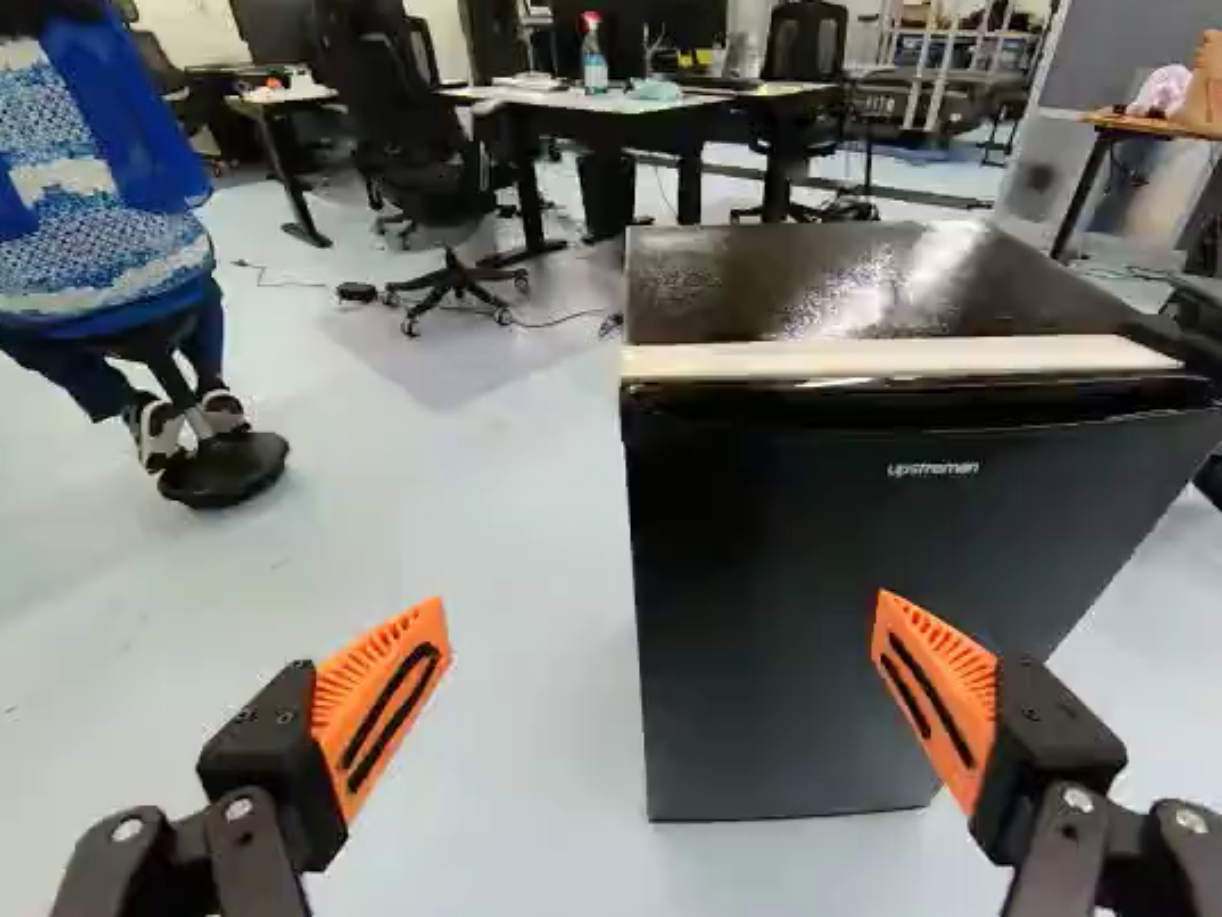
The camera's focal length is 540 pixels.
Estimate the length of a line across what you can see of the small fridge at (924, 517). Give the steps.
Real size: about 45.0 cm
Edge pixels: (632, 526), (1164, 510)
Size in pixels = sqrt((1164 - 632)^2 + (526 - 510)^2) = 532 px
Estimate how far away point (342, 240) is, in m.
3.48
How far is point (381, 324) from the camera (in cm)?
245.0
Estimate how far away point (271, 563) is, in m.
1.32
